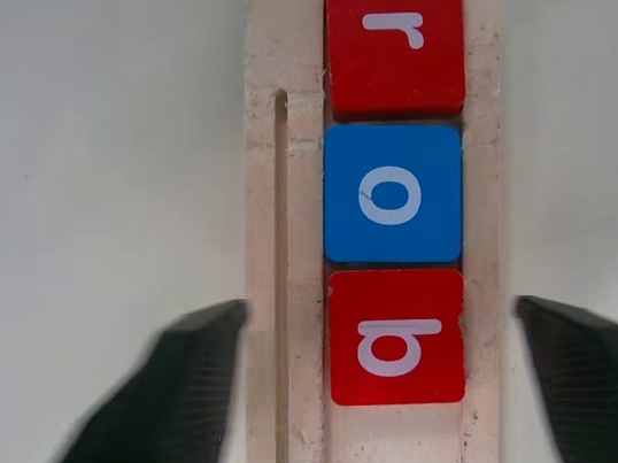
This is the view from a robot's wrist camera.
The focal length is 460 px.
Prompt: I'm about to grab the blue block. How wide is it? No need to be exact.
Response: approximately 30mm

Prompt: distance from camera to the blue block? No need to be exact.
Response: approximately 101mm

